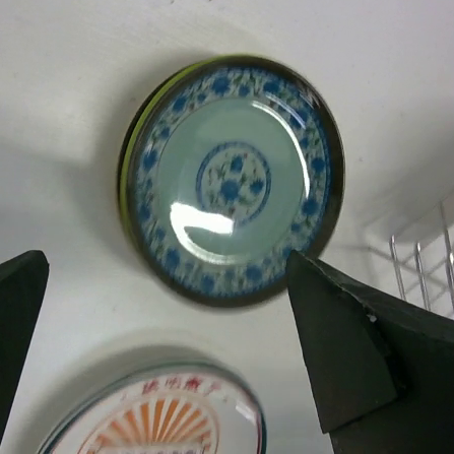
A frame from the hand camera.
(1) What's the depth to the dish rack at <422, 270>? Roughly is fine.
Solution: 37 cm.
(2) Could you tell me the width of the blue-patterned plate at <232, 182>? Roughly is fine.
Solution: 14 cm.
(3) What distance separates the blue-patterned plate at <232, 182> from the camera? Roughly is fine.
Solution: 24 cm.
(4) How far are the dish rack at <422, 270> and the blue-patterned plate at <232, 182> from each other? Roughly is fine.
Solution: 25 cm.
